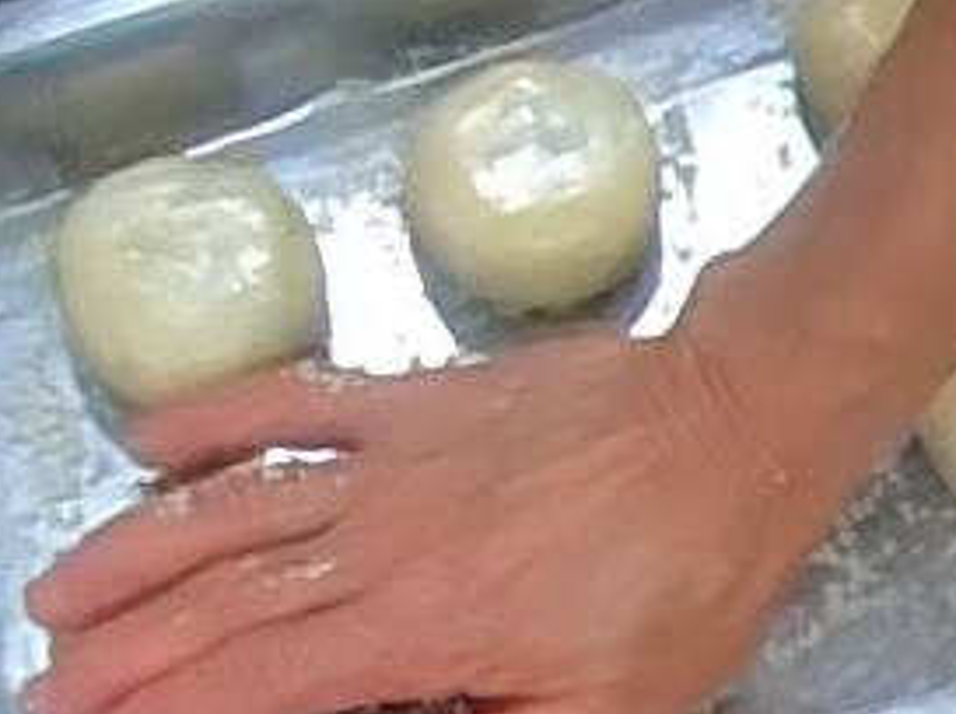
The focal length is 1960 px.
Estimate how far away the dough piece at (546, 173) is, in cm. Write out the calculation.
Endpoints: (538, 57), (536, 319)
Real size ≈ 5.8 cm
Apparent size = sqrt((538 - 536)^2 + (319 - 57)^2) = 262 px
Distance from the camera = focal length * real size / apparent size = 1960 * 5.8 / 262 = 43.4 cm
